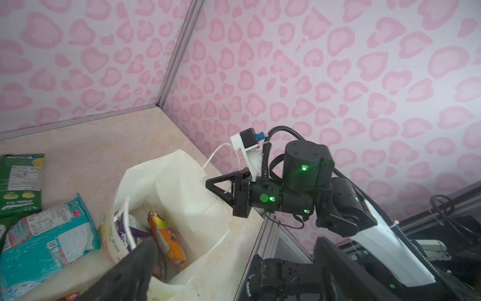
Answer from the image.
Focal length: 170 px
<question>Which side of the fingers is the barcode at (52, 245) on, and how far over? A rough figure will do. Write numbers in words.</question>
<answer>Thirty-six centimetres to the left.</answer>
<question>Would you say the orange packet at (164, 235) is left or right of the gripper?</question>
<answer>Left.</answer>
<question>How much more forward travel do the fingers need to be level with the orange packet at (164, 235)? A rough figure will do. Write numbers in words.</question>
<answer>Nineteen centimetres.</answer>
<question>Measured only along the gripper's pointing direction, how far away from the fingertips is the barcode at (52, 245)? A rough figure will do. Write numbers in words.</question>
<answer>Sixteen centimetres.</answer>
